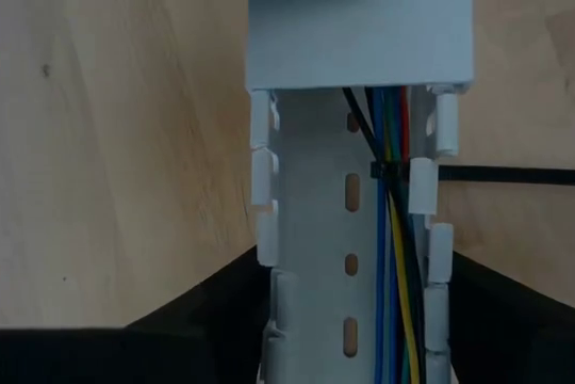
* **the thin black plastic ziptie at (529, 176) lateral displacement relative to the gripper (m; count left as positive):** -0.065
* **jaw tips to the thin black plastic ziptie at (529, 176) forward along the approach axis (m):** 0.020
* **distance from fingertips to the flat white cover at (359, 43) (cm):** 6.2
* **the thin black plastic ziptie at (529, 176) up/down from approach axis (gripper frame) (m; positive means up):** 0.020
